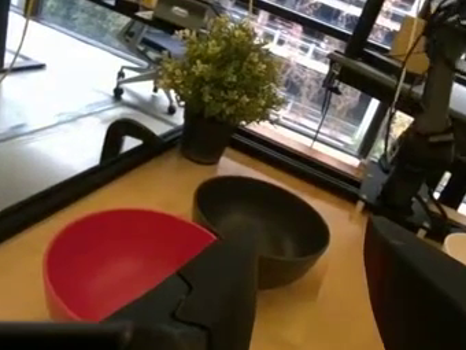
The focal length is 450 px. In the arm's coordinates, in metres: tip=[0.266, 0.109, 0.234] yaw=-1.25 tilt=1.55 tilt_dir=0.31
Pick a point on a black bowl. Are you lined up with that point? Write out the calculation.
Black bowl: at (243, 206)
Spot straight below the gripper: below the image
Error right in the image: about 0.028 m
Error up in the image: about 0.389 m
Image right, in the arm's axes = (cos(yaw), sin(yaw)) = (cos(-1.25), sin(-1.25)) = (0.315, -0.949)
Image up, in the arm's axes = (-sin(yaw), cos(yaw)) = (0.949, 0.315)
Move = error right * image right + error up * image up = 0.028 * (0.315, -0.949) + 0.389 * (0.949, 0.315) = (0.378, 0.096) m
Goal = tip + move = (0.266, 0.109) + (0.378, 0.096) = (0.644, 0.205) m
Length of the move = sqrt(0.378^2 + 0.096^2) = 0.390 m
Lined up (within 0.02 m)? 0.390 >= 0.02, so no
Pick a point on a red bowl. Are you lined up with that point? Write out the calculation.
Red bowl: at (124, 247)
Spot straight below the gripper: below the image
Error right in the image: about -0.076 m
Error up in the image: about 0.244 m
Image right, in the arm's axes = (cos(yaw), sin(yaw)) = (cos(-1.25), sin(-1.25)) = (0.315, -0.949)
Image up, in the arm's axes = (-sin(yaw), cos(yaw)) = (0.949, 0.315)
Move = error right * image right + error up * image up = -0.076 * (0.315, -0.949) + 0.244 * (0.949, 0.315) = (0.208, 0.149) m
Goal = tip + move = (0.266, 0.109) + (0.208, 0.149) = (0.474, 0.258) m
Length of the move = sqrt(0.208^2 + 0.149^2) = 0.256 m
Lined up (within 0.02 m)? 0.256 >= 0.02, so no
